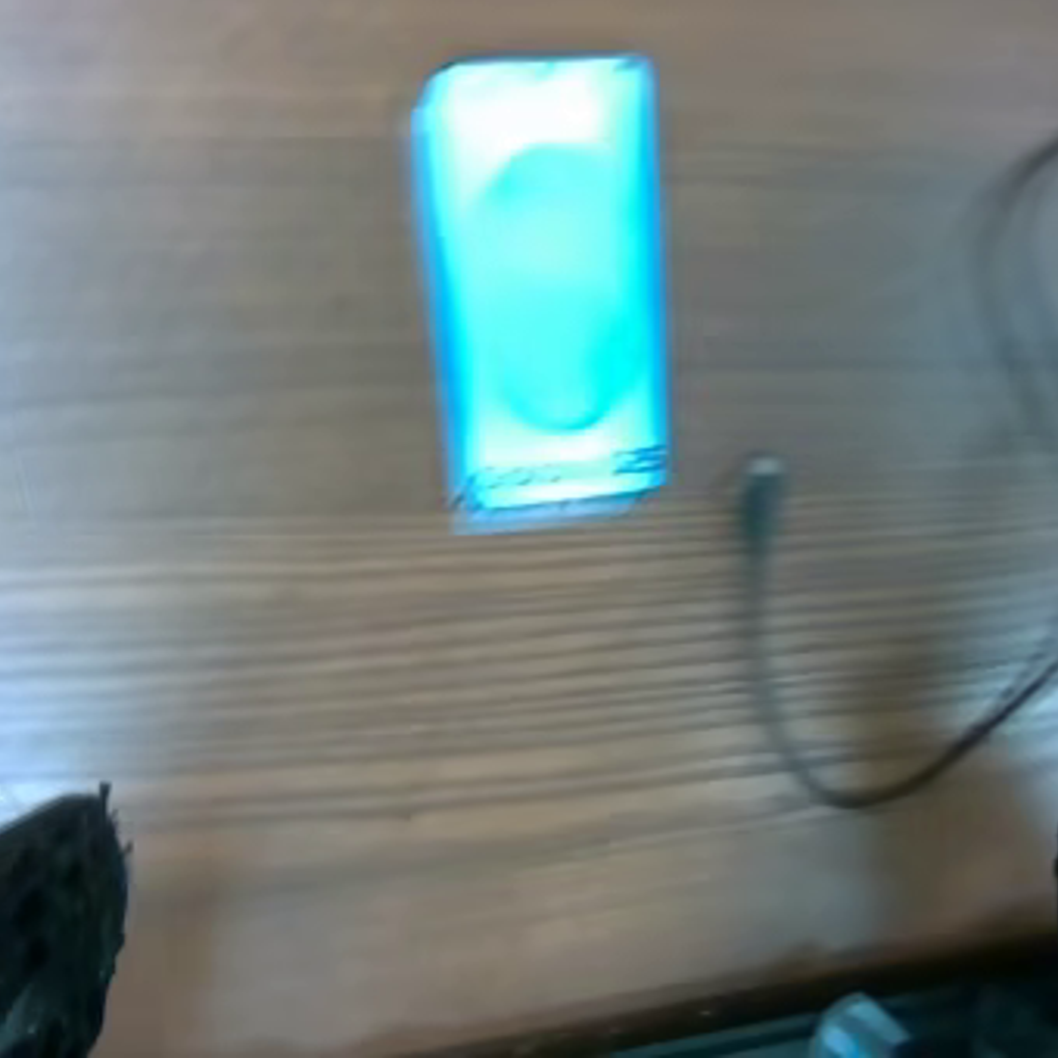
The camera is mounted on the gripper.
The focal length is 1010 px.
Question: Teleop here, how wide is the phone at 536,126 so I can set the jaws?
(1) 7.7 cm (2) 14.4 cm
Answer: 1

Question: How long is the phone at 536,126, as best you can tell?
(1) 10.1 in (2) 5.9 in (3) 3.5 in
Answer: 2

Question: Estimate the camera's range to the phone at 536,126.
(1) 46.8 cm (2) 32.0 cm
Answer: 2

